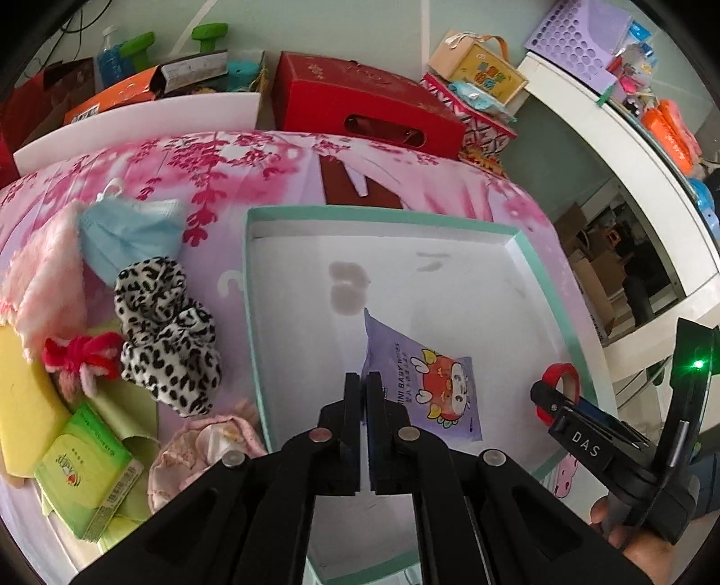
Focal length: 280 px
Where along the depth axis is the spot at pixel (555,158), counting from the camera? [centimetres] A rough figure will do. 83
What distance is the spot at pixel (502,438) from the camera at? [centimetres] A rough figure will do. 18
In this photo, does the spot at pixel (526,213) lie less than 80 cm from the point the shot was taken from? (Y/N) Y.
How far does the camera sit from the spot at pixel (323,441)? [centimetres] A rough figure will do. 7
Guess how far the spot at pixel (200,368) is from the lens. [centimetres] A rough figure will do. 11
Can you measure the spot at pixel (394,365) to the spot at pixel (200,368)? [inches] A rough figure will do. 4
